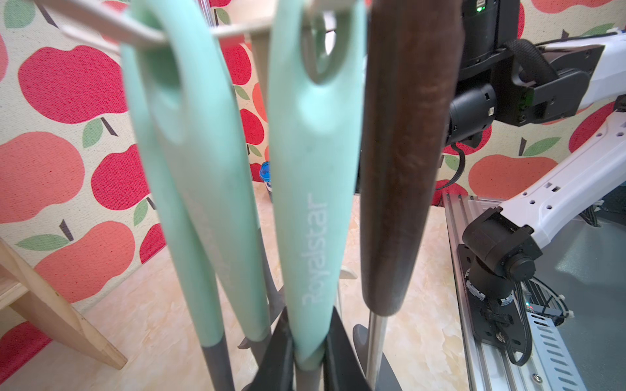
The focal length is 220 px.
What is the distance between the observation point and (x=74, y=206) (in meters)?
0.454

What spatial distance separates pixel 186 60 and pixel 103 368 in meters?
0.547

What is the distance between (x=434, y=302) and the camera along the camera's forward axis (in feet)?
1.316

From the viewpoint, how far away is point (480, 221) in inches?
13.90

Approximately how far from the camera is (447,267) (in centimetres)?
45.7

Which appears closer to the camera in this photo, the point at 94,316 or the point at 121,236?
the point at 94,316

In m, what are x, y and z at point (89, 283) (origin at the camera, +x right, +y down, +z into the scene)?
(-0.484, 0.191, 0.483)

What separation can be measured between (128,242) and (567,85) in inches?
30.47

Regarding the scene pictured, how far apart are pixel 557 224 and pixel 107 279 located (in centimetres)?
85.1

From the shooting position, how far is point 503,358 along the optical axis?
0.324 metres

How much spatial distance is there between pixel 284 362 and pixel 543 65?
0.821 feet

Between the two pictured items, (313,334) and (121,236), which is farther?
(121,236)

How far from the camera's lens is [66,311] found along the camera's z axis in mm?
294

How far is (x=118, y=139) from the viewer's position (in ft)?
1.689

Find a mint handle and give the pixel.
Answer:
(312, 203)

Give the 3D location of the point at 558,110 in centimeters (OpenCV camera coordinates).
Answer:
(19.9, -6.0, 17.4)

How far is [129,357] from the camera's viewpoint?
0.379m

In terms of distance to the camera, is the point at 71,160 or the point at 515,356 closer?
the point at 515,356
